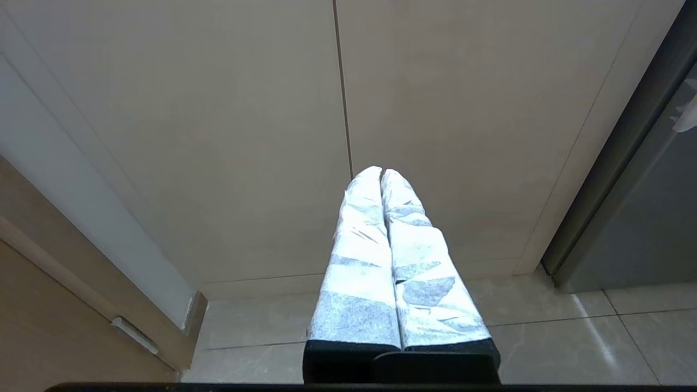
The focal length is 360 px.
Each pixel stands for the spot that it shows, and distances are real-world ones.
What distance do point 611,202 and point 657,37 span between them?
324mm

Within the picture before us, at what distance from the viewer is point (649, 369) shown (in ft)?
2.737

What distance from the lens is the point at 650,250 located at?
2.717 feet

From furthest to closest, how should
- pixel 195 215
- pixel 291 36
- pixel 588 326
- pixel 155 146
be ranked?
pixel 588 326
pixel 195 215
pixel 155 146
pixel 291 36

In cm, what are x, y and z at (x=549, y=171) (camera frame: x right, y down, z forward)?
(42.3, -6.3, 73.0)

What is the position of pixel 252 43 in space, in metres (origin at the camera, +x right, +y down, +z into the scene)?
(-0.136, -0.227, 0.506)

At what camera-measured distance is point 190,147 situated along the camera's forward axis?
622 mm

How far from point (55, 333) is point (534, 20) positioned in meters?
0.840

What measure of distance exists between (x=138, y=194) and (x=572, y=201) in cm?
93.1

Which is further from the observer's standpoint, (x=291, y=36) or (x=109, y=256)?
(x=109, y=256)

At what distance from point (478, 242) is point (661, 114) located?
1.450 ft

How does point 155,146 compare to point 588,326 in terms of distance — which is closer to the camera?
point 155,146

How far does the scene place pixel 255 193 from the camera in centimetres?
71.6

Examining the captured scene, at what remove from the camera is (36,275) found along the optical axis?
1.629ft

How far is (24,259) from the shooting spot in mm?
481

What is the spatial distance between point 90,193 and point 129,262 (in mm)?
156

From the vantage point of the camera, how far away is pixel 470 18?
1.650 ft

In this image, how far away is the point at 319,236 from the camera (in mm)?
831

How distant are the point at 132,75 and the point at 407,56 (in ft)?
1.353

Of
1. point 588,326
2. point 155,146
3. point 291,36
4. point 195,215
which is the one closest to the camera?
point 291,36

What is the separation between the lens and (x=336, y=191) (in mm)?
733

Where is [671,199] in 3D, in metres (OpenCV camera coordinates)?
(0.650, -0.005, 0.695)
